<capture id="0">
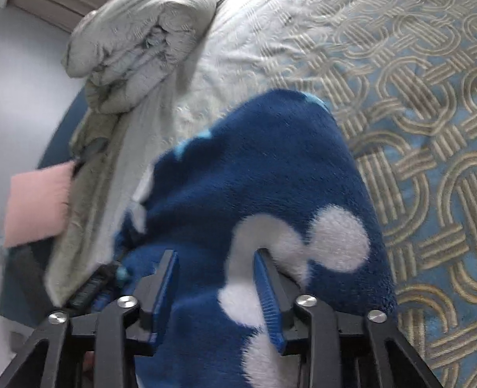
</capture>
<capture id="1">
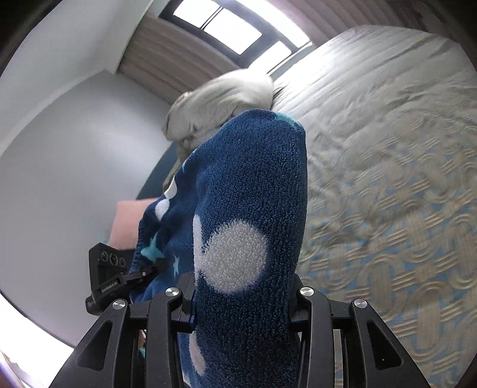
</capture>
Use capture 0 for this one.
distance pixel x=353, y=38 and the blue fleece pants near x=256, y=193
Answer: about 23.3cm
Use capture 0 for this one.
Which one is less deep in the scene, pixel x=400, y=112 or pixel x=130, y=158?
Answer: pixel x=400, y=112
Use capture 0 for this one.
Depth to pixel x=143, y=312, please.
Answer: about 7.1cm
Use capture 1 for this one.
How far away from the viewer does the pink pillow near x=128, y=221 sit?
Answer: about 109.8cm
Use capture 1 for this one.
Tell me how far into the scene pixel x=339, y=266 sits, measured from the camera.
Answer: about 22.8cm
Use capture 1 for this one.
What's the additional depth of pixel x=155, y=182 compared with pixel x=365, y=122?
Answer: about 112.4cm
